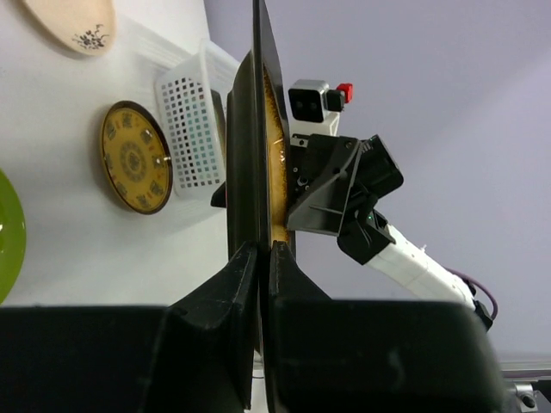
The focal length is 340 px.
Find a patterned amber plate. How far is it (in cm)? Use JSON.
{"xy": [134, 148], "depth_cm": 44.8}
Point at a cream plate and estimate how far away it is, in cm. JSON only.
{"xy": [83, 25], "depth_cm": 38.2}
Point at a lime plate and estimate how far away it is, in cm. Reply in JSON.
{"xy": [12, 218], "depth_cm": 26.8}
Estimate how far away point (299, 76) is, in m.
0.814
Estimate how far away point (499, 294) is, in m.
0.765
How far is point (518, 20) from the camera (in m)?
0.687
